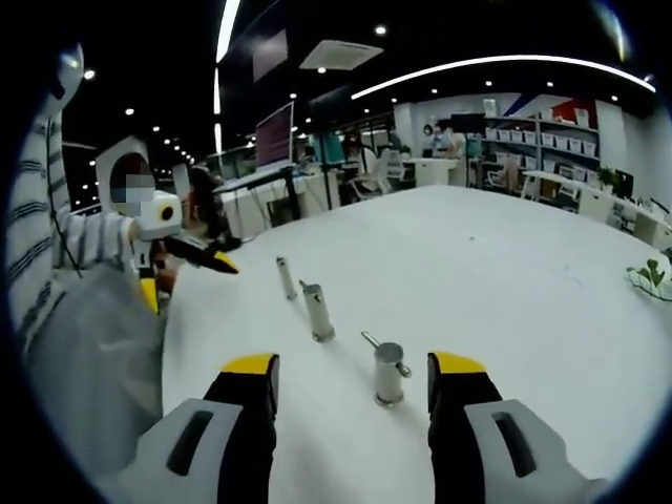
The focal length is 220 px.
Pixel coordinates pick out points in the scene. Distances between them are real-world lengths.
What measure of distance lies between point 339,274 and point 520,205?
748 millimetres

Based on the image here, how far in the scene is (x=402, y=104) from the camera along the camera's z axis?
4.920 m

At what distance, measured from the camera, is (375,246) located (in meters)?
0.451

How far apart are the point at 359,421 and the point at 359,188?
8.200ft

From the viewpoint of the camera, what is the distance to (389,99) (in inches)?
194.04

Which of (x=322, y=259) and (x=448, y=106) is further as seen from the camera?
(x=448, y=106)

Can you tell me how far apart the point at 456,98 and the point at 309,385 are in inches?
250.83

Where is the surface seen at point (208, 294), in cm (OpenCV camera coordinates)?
(-25.8, 7.0, 35.1)

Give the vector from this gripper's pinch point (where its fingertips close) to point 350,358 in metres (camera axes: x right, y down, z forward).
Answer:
(-0.001, 0.041, 0.083)

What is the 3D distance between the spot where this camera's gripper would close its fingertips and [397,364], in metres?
0.030

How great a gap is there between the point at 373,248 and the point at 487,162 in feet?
17.332

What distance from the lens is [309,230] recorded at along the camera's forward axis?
0.600 metres

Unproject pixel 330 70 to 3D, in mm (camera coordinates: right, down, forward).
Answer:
(-332, -3571, 3161)

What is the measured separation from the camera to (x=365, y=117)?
17.283ft

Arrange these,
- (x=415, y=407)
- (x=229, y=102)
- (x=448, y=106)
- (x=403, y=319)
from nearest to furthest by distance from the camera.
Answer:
(x=415, y=407) → (x=403, y=319) → (x=229, y=102) → (x=448, y=106)

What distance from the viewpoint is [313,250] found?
1.542 feet

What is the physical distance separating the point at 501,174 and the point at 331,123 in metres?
3.236

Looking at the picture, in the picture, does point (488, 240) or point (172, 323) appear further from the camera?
point (488, 240)

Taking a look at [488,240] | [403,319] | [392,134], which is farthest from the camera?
[392,134]

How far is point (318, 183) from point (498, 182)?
330.4 centimetres

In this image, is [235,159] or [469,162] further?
[235,159]

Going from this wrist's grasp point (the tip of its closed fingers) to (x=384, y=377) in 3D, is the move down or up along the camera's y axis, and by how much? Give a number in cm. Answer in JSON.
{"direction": "down", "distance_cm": 2.4}

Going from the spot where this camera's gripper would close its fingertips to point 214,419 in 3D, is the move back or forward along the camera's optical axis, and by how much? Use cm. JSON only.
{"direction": "back", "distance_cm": 7.8}

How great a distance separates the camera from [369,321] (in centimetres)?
25.5

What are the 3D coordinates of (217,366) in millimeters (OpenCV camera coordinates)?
(-150, 128, 202)

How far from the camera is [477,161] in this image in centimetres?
349.3

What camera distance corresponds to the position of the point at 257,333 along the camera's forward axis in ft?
0.838
